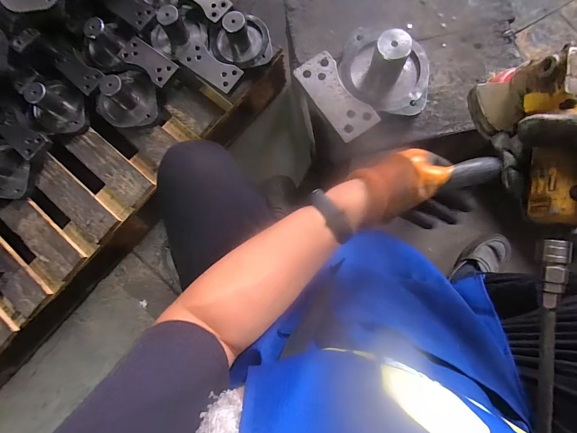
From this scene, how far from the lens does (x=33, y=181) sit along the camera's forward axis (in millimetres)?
718

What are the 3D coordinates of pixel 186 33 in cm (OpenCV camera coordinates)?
(-24.5, -44.0, 71.6)

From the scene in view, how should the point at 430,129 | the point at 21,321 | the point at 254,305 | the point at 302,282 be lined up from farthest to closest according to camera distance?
the point at 21,321
the point at 430,129
the point at 302,282
the point at 254,305

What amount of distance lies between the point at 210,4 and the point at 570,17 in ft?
2.81

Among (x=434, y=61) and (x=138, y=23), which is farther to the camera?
(x=138, y=23)

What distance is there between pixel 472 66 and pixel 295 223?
0.44 metres

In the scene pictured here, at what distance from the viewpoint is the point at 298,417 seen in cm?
16.6

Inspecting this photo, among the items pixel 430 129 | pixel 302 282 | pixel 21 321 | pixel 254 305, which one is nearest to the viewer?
pixel 254 305

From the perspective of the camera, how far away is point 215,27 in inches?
27.73

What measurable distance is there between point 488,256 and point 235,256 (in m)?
0.66

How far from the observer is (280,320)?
0.34m

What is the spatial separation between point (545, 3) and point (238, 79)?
2.524ft

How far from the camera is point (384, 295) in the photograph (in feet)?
1.26

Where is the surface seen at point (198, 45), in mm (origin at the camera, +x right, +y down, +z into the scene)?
(-210, -398, 692)

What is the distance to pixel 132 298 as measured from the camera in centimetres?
81.1

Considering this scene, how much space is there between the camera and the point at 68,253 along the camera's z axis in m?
0.68

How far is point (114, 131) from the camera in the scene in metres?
0.72

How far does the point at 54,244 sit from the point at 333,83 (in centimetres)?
70.8

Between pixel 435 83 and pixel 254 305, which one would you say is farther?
pixel 435 83

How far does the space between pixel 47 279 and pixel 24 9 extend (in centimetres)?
59.9

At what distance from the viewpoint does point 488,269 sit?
66.1 cm

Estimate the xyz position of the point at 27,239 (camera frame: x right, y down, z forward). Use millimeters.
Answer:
(-612, 53, 699)
